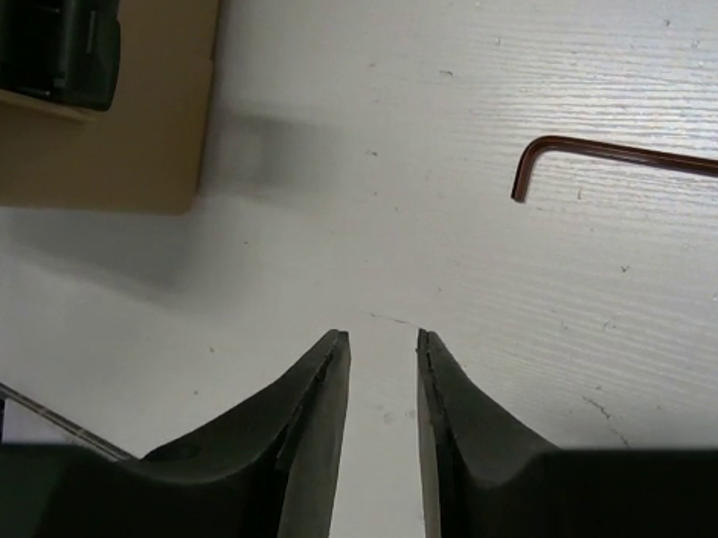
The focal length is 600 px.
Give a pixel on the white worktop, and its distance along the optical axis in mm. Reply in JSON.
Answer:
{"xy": [605, 26], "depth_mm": 276}

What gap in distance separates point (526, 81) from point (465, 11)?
0.054 m

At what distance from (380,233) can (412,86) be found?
85mm

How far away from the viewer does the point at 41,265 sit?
1.737 ft

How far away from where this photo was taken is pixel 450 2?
32.2 cm

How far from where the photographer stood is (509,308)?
301mm

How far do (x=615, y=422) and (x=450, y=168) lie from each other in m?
0.154

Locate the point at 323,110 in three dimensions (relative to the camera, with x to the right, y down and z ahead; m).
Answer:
(-0.021, -0.096, 0.368)

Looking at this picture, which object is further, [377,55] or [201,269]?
[201,269]

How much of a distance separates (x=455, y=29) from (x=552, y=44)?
0.056 m

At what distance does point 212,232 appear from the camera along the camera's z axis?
418 mm

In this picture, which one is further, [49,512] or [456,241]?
[456,241]

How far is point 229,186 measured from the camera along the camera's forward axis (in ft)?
1.346

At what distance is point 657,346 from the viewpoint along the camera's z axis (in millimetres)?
261

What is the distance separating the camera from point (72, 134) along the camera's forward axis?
32.9 cm

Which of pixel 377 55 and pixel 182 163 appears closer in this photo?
pixel 377 55

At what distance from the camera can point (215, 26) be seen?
40.3 centimetres

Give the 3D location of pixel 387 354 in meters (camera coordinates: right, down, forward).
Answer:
(0.017, 0.049, 0.340)
